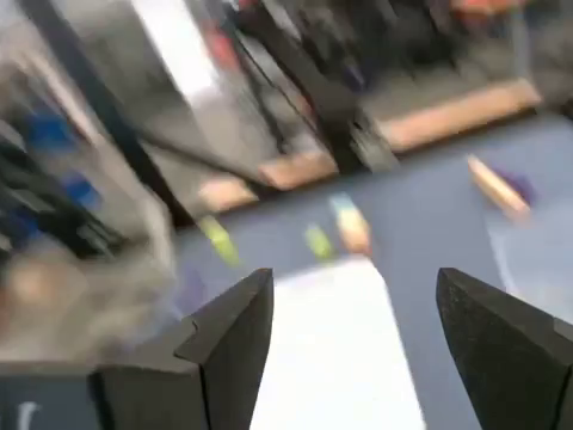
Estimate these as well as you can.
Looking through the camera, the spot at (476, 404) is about 81 mm away.
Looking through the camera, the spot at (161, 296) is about 644 mm away.
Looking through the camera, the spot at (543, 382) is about 60 mm away.
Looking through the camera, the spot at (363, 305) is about 406 mm away.
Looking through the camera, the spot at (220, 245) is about 630 mm away.
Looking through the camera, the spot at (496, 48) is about 3436 mm away.
